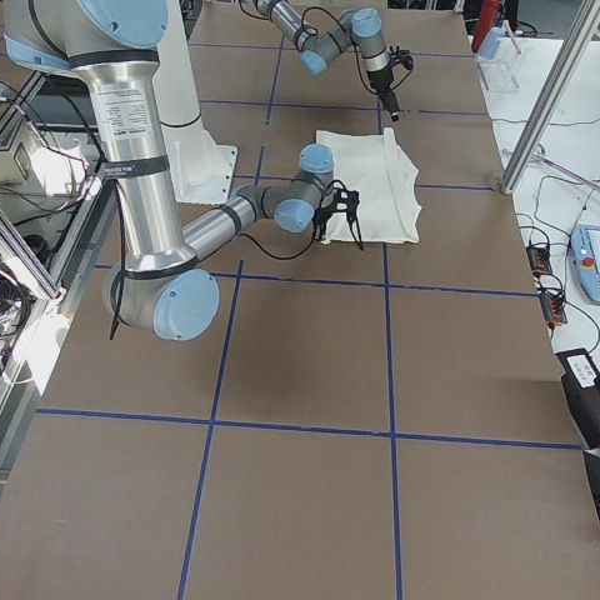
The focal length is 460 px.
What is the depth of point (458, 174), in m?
1.492
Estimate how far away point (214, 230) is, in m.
0.949
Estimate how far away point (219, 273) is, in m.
1.257
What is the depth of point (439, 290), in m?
1.224
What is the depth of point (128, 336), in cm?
114.4
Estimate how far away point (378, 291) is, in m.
1.224
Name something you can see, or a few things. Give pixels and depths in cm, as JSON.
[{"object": "red cylinder canister", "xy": [486, 18], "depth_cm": 200.6}, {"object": "clear acrylic rack", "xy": [501, 73], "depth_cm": 197.5}, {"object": "aluminium frame post", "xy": [586, 20], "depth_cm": 101.4}, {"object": "white grabber stick tool", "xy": [539, 153], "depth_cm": 166.6}, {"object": "blue plastic cup", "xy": [488, 49], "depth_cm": 197.0}]
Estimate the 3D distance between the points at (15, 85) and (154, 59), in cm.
159.4
